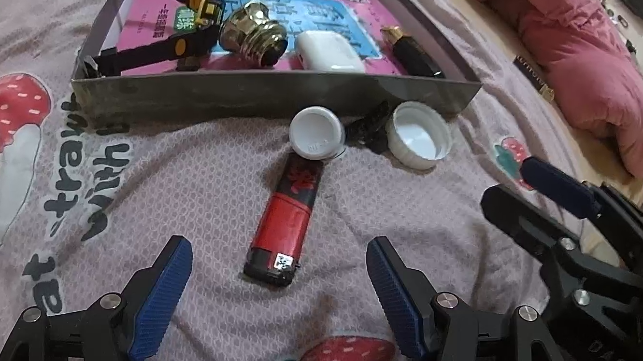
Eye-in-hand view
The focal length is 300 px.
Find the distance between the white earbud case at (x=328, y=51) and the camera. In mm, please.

about 197 mm

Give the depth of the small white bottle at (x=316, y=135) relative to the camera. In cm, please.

about 15.0 cm

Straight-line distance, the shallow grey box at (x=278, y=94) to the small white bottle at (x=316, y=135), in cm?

about 4.2 cm

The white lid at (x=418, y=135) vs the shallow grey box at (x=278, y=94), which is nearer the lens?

the shallow grey box

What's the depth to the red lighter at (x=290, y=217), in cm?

about 14.9 cm

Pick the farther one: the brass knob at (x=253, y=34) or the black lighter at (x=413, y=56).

the black lighter

